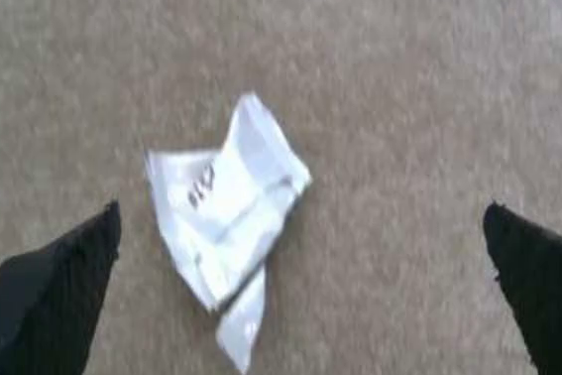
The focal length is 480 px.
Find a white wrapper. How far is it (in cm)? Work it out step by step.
Position in the image: (224, 201)
Endpoints: (178, 271), (292, 206)
Span in the image = √((292 - 178)² + (271 - 206)²) = 131 px
Physical span ≈ 5.9 cm
Depth = focal length · physical span / span in the image = 480 · 5.9 / 131 = 21.6 cm
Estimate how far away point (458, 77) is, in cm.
29.9
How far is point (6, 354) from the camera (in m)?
0.077
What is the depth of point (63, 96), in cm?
27.5
